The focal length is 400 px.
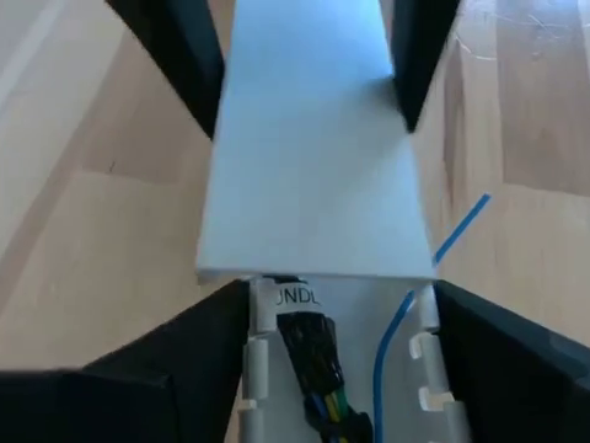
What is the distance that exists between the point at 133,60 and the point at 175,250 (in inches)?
3.90

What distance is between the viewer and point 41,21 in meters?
0.200

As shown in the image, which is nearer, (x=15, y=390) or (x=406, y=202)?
(x=15, y=390)

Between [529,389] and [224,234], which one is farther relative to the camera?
[224,234]

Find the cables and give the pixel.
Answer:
(317, 369)

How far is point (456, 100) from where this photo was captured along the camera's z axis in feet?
0.600

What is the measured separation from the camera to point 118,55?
19.1 cm

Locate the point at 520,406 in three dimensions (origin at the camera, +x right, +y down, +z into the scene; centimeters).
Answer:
(3.7, 3.0, 6.4)

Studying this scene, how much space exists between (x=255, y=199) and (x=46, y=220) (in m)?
0.109

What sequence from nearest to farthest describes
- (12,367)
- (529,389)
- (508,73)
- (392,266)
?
1. (529,389)
2. (392,266)
3. (12,367)
4. (508,73)

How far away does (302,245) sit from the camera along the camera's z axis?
0.090m

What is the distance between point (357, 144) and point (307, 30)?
51mm

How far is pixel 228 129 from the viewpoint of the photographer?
0.108 metres

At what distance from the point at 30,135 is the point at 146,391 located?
16.9cm

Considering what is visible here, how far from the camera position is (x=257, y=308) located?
9.9 centimetres

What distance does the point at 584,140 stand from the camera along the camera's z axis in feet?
0.576

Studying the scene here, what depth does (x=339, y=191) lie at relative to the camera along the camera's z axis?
9.9 cm

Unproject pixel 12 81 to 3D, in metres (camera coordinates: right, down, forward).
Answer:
(-0.130, -0.064, 0.185)
